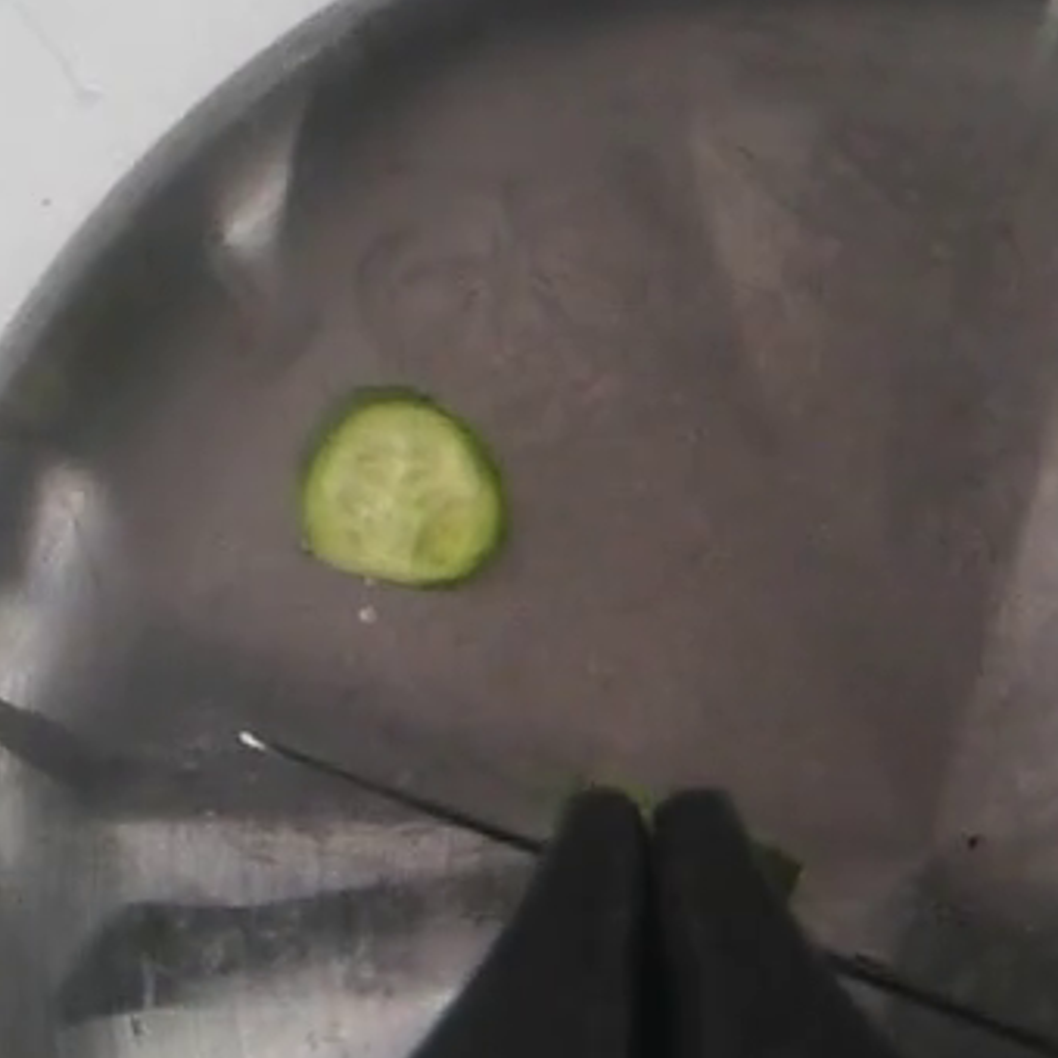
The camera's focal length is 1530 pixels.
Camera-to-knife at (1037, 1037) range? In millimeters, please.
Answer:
211 mm
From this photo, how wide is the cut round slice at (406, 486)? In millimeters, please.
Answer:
25 mm
